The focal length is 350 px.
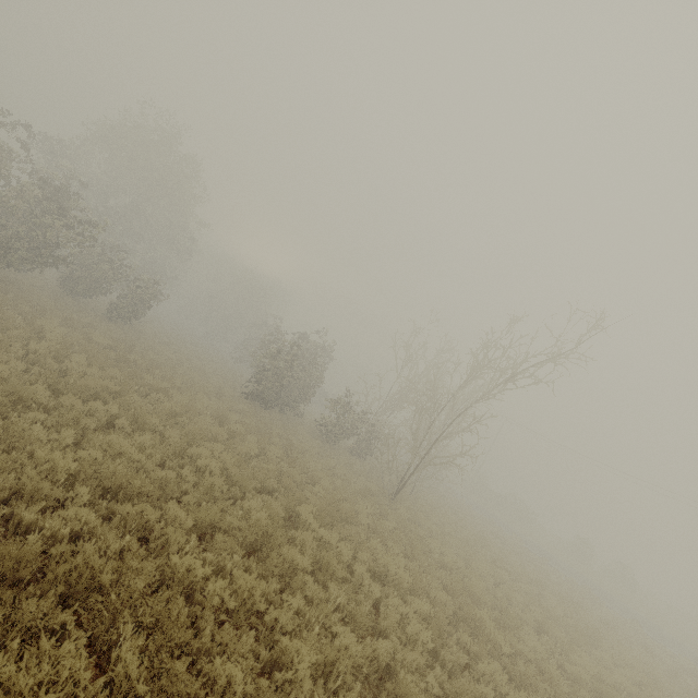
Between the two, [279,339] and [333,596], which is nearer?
[333,596]

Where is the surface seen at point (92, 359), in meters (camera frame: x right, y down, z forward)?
(-9.12, 0.37, 12.39)

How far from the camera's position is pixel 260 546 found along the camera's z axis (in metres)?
7.24

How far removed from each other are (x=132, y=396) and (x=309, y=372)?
17372mm

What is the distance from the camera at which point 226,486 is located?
27.3 feet

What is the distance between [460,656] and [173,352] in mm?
23781

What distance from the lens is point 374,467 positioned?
2362cm

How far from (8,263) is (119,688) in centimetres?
2326

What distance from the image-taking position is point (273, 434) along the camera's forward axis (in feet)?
53.7

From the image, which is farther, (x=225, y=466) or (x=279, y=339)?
(x=279, y=339)

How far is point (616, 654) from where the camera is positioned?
12.9 metres

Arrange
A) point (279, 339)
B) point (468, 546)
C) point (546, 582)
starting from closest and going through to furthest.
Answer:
point (468, 546)
point (546, 582)
point (279, 339)

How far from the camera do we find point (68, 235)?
17594mm

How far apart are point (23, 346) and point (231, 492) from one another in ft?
25.9

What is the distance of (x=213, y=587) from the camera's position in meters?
4.94

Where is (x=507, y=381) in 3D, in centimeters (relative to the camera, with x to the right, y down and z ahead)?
(705, 143, 1550)

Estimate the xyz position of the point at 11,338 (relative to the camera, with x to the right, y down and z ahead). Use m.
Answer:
(-10.24, -0.31, 10.59)

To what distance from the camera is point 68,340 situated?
1248 centimetres

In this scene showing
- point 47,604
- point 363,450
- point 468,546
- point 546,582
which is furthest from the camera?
point 363,450

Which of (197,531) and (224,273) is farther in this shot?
(224,273)

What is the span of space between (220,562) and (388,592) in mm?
4372
